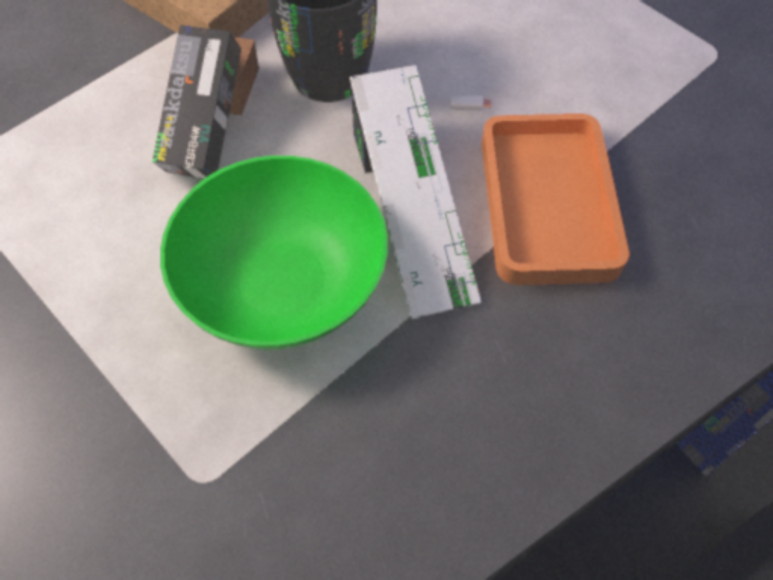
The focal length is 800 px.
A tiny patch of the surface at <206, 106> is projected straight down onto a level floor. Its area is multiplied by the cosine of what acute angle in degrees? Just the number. 24
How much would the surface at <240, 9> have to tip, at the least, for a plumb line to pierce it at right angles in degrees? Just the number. 89
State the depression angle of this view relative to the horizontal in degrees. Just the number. 60
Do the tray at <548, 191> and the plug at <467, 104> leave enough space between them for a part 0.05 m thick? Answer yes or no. No
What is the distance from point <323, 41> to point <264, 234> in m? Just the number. 0.15
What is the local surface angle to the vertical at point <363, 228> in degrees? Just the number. 32
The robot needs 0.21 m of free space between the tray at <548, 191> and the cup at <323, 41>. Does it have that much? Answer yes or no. No
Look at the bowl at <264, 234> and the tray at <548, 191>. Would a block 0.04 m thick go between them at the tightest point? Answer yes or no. Yes
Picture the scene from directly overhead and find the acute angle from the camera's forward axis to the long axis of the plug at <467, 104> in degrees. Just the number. 88
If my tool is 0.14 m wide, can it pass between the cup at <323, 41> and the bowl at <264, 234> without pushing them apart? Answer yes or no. No
